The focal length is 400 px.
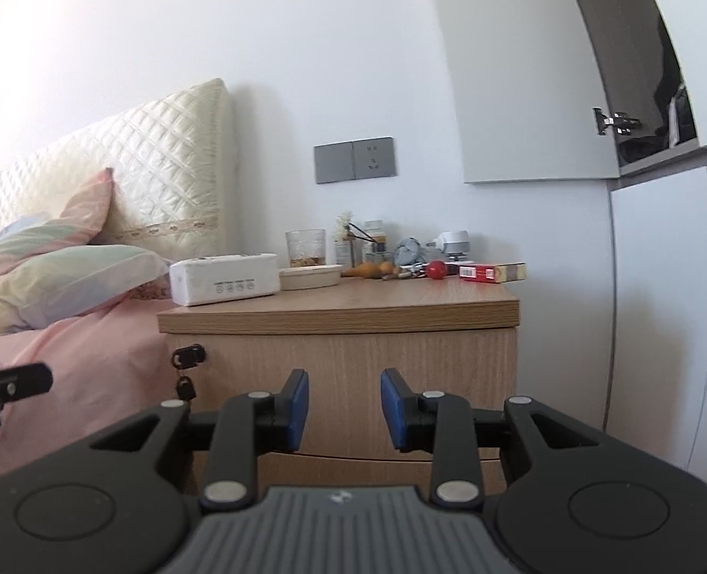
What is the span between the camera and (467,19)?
2.284 ft

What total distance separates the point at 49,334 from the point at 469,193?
77.1 cm

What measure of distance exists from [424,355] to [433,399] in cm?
27.7

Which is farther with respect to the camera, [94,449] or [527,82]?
[527,82]

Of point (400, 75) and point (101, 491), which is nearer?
point (101, 491)

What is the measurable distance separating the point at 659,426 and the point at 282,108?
100.5cm

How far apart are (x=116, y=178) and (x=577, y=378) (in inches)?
45.28

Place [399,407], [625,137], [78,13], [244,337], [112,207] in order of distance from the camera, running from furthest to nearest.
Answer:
[78,13] > [112,207] > [625,137] > [244,337] > [399,407]

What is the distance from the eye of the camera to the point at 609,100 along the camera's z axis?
25.60 inches

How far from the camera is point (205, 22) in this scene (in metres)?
0.835

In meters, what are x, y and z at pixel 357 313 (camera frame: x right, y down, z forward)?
(0.004, 0.025, 0.371)

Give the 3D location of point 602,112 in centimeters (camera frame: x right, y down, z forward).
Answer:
(52.8, -36.6, 65.6)

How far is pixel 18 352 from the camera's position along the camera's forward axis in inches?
12.88

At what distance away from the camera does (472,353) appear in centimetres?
35.7

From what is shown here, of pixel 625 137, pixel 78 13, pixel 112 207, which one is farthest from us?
pixel 78 13

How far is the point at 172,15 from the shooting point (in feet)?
2.785

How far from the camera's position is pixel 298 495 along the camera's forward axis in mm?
56

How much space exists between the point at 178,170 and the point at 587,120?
0.870 m

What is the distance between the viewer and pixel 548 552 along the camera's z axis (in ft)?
0.131

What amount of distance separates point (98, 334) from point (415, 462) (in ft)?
1.419

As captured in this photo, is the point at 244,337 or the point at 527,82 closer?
the point at 244,337

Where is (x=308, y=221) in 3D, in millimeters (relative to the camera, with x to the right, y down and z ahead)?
(-97, -143, 849)

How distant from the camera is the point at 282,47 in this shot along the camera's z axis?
2.657 feet
